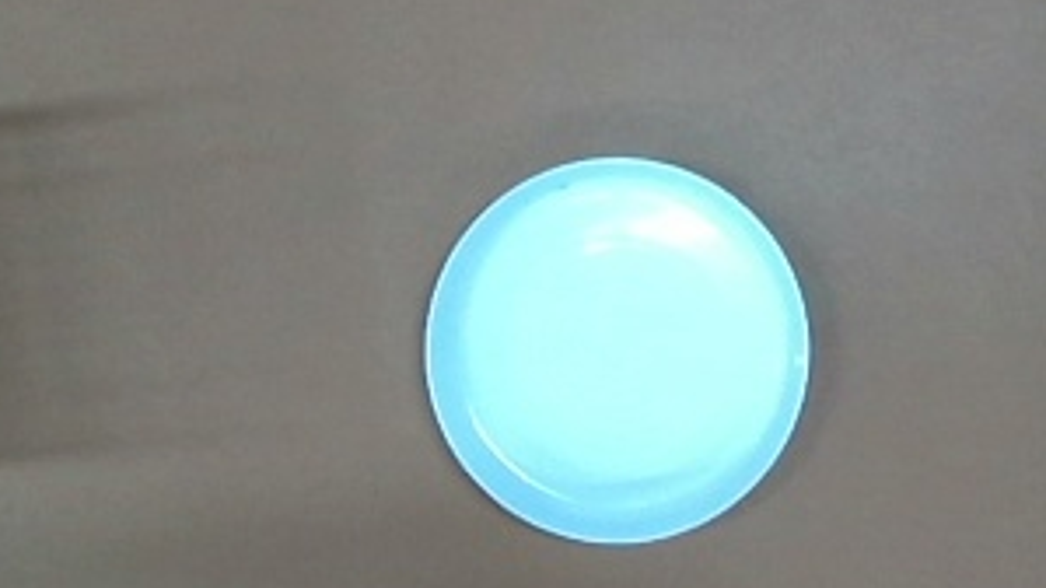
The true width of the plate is 185 millimetres.
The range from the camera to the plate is 666 millimetres.
